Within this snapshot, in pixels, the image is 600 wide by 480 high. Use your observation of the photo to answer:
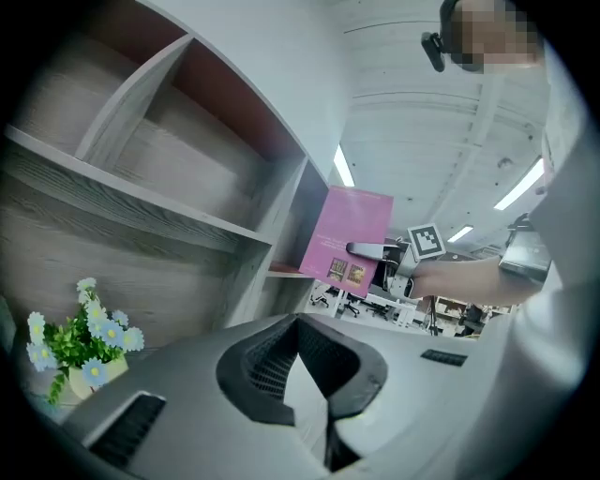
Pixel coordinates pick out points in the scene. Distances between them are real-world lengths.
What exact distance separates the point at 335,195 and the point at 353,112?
5.901 ft

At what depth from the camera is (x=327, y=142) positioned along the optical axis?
60.4 cm

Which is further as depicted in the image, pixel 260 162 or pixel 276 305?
pixel 276 305

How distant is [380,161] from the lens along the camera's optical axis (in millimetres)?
1955

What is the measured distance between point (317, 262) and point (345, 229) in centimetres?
10.0

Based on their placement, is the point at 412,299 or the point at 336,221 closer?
the point at 412,299

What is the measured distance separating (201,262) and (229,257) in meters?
0.073

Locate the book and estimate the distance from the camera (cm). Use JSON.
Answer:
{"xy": [347, 234], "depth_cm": 31.4}

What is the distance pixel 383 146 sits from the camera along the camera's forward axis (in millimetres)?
1642

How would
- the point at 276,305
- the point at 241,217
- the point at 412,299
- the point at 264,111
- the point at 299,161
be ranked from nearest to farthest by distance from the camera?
the point at 264,111 → the point at 412,299 → the point at 299,161 → the point at 241,217 → the point at 276,305

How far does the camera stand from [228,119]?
0.228 meters

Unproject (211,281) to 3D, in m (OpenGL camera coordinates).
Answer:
(-0.223, -0.107, -0.310)

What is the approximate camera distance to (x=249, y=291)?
28.0 cm

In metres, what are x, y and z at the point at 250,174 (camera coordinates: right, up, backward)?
(-0.131, 0.167, -0.339)

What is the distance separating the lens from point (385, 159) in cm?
185.8

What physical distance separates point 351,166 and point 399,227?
2842 mm

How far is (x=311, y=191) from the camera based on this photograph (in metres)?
0.480

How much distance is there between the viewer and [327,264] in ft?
1.026

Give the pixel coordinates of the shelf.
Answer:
(141, 197)
